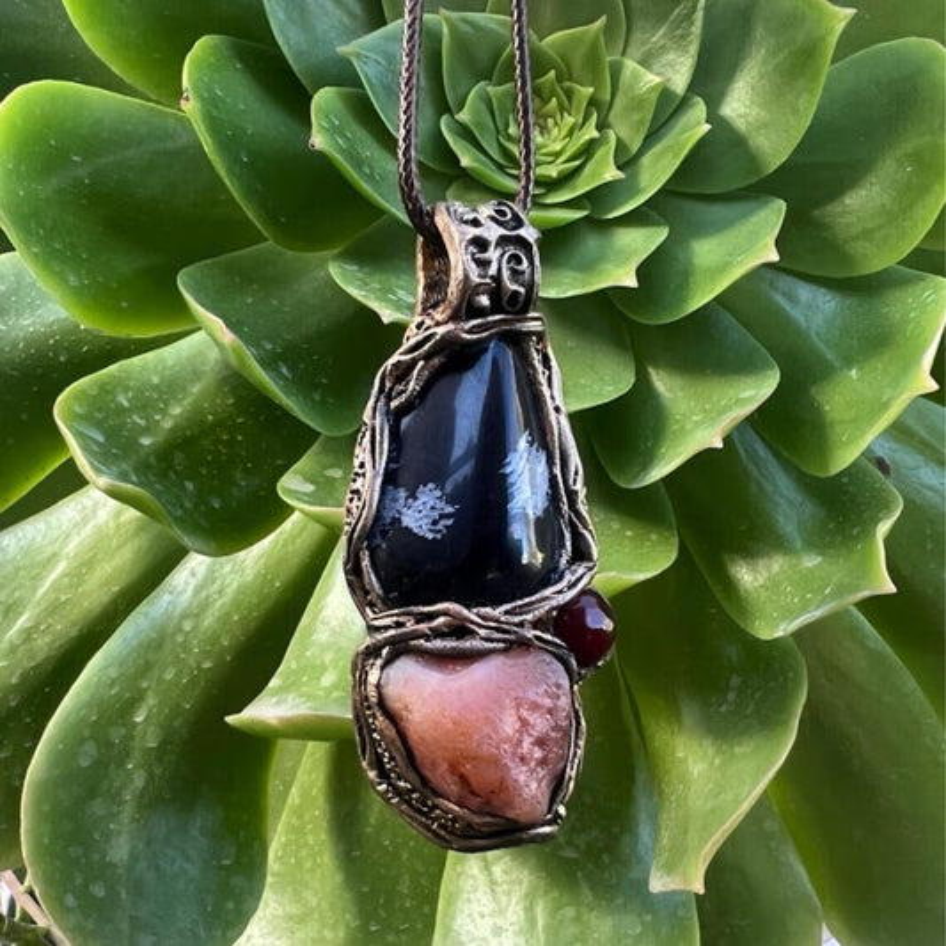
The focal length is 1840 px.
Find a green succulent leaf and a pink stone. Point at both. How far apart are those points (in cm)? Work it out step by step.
Green succulent leaf: pixel (703, 714), depth ~ 24.7 cm
Pink stone: pixel (485, 726), depth ~ 19.8 cm
Offset across the image ~ 3.0 cm
Depth offset = 24.7 - 19.8 = 4.9 cm
Total distance = sqrt(offset across the image**2 + depth offset**2) = sqrt(3.0**2 + 4.9**2) = 5.7 cm
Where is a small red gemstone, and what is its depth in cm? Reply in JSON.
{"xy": [586, 629], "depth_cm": 20.9}
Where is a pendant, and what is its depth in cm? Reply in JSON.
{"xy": [473, 552], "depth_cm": 20.4}
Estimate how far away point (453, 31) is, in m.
0.27
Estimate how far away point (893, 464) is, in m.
0.28
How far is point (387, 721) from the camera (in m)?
0.20
